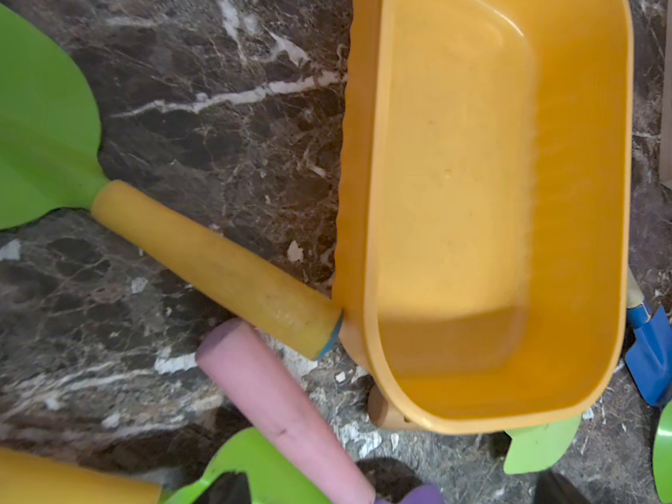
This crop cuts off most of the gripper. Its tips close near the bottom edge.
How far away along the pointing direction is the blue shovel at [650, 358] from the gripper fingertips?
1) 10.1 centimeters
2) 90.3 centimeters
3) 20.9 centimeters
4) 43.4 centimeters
3
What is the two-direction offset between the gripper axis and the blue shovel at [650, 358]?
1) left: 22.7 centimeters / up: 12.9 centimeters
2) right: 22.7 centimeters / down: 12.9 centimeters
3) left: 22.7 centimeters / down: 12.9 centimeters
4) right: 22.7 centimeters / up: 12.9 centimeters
2
